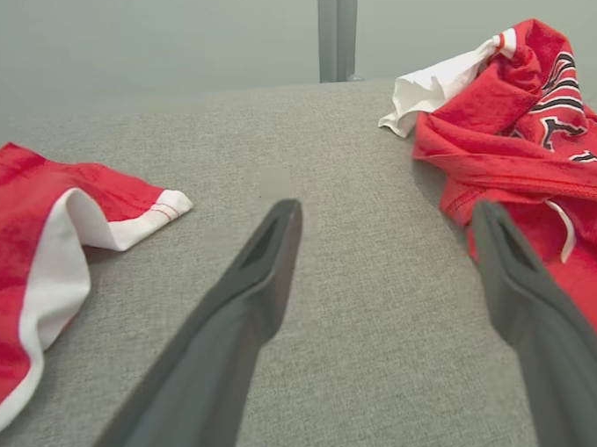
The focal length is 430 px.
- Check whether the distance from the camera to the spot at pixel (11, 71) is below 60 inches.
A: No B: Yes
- B
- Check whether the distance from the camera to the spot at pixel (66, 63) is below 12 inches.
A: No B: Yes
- A
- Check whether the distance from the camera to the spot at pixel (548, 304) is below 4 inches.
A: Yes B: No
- A
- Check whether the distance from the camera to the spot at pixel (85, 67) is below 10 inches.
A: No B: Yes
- A
